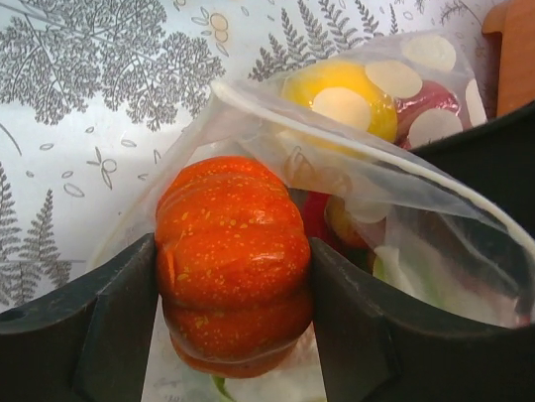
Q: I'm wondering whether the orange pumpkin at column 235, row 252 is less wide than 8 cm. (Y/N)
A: Y
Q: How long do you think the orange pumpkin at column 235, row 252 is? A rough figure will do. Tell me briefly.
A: Measured end to end, the orange pumpkin at column 235, row 252 is approximately 8 cm.
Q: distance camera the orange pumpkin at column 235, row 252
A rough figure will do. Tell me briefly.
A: The orange pumpkin at column 235, row 252 is at a depth of 12 cm.
